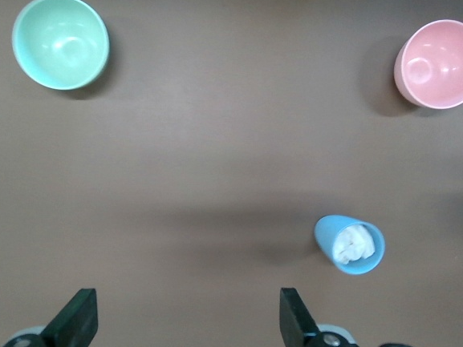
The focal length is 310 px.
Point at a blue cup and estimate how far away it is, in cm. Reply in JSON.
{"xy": [330, 226], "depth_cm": 49.4}
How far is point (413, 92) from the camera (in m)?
0.517
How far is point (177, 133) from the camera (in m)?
0.526
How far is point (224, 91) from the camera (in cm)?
52.2
